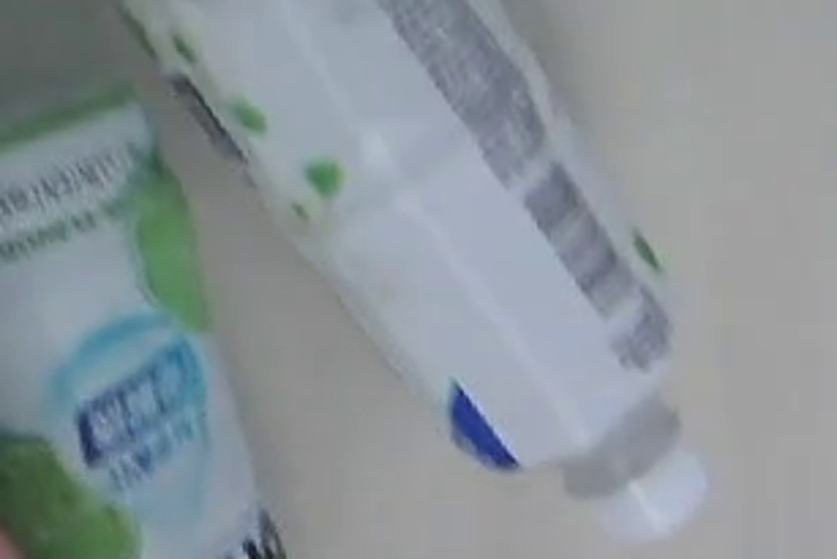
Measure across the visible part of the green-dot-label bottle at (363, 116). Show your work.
Actual size: about 5.9 cm
Edge pixels: (264, 195), (502, 9)
Size in the image = sqrt((502 - 264)^2 + (195 - 9)^2) = 302 px
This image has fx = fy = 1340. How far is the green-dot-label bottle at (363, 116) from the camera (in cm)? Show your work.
Distance = focal length * actual size / size in the image = 1340 * 5.9 / 302 = 26.2 cm
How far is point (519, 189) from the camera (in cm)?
26.0
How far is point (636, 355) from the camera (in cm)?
27.7
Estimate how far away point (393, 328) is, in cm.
27.1
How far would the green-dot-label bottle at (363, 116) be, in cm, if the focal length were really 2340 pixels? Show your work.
Distance = focal length * actual size / size in the image = 2340 * 5.9 / 302 = 45.7 cm
